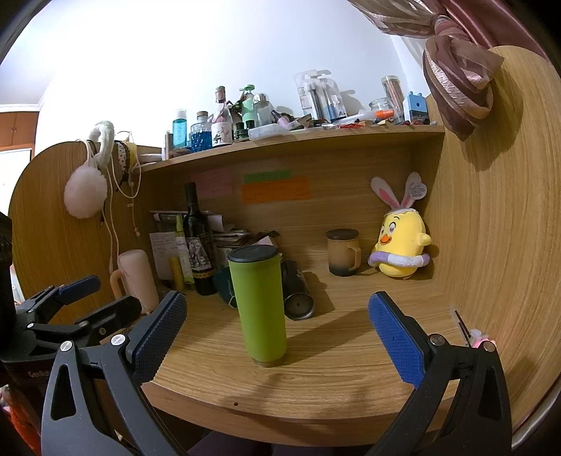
Query: Tell me the distance from the camera to pixel (392, 272).
Result: About 18.7 inches
Query: Estimate the real-world distance between pixel (402, 110) and pixel (413, 124).
Result: About 5.5 inches
Query: pixel (402, 110) or pixel (181, 287) nearer to camera
Result: Pixel (402, 110)
Query: How long would a straight line from pixel (392, 272) to pixel (163, 186) be?
Result: About 28.8 inches
Query: Which has more distance from the camera: pixel (163, 186) or pixel (413, 124)?
Result: Pixel (163, 186)
